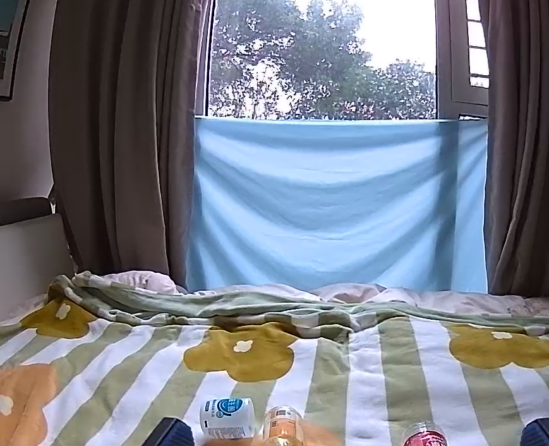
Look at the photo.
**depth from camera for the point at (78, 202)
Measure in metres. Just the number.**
1.26

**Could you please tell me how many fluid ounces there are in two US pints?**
There are 32 US fluid ounces in two US pints.

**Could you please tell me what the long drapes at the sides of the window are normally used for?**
Blocking light and giving privacy

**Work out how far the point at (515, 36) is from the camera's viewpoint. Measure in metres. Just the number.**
0.98

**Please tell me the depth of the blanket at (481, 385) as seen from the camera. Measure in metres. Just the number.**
0.54

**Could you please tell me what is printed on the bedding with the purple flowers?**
The flowers on the bedding are mustard yellow and orange rather than purple, and they are printed along with green and white stripes.

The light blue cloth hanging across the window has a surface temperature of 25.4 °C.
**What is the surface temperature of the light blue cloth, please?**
25.4 °C

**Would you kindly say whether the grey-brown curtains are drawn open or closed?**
Drawn open

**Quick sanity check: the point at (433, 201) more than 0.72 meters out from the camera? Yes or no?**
yes

